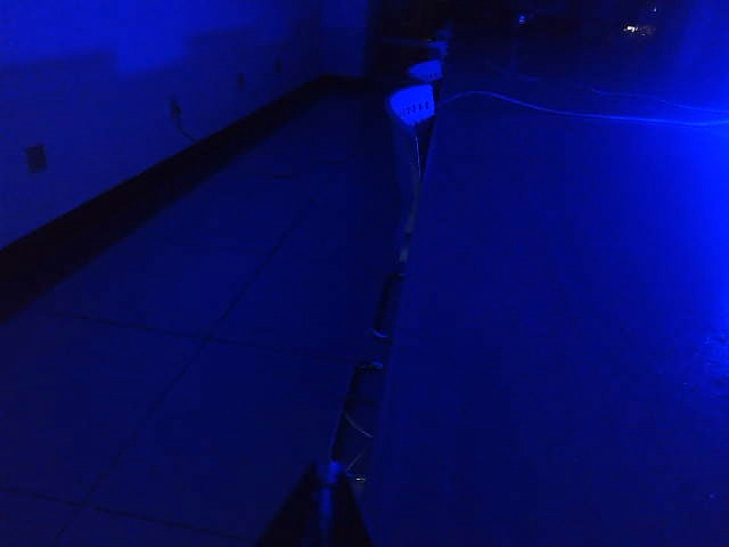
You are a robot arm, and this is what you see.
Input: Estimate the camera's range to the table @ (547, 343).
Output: Depth: 0.408m.
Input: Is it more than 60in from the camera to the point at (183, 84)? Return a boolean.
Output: true
